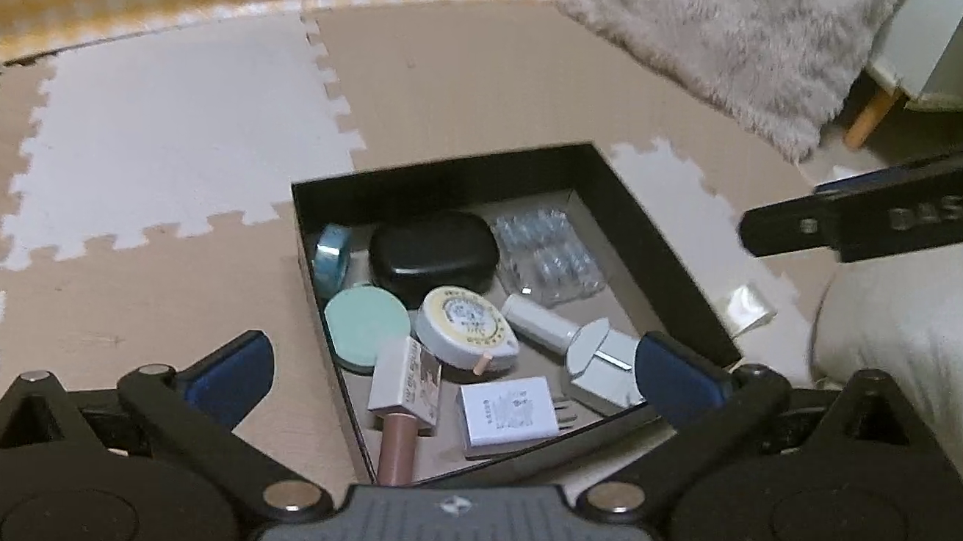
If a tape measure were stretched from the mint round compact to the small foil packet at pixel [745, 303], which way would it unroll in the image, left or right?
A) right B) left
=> A)
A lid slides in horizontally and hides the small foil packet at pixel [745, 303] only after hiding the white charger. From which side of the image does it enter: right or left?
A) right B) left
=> B)
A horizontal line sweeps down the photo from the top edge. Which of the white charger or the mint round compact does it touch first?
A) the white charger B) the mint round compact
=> B)
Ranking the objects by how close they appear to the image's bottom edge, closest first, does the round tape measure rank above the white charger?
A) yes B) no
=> B)
